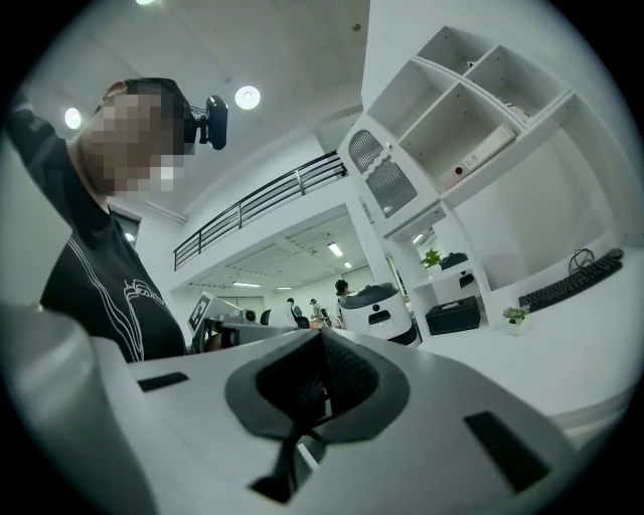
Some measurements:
Input: How long would a straight line from the point at (229,246) to the point at (327,209) be (cm)? Use a full sentence.
Output: The actual distance between the point at (229,246) and the point at (327,209) is close to 202 centimetres.
Input: Depth to the point at (430,188), please. Use cm. Use a full sentence.
Output: The point at (430,188) sits 46 centimetres from the camera.
Input: How far off is the point at (302,202) from whoever took this picture (cm)? Use a full sentence.
Output: The distance between the camera and the point at (302,202) comes out to 243 centimetres.
Input: Is the point at (397,144) nearer the camera than the point at (327,209), or is it the reverse? Use a full sentence.
Output: Of the point at (397,144) and the point at (327,209), nearest the camera position is the point at (397,144).
Input: How far back from the lens is the point at (425,151) (cm)? Use a full sentence.
Output: The distance between the lens and the point at (425,151) is 58 centimetres.
Input: Give me the depth of the point at (305,173). Use cm. Use a full sentence.
Output: The camera is separated from the point at (305,173) by 275 centimetres.
Input: How far off is the point at (229,246) from whoever took this picture (cm)? Use a full sentence.
Output: The point at (229,246) lies at roughly 273 centimetres from the camera.
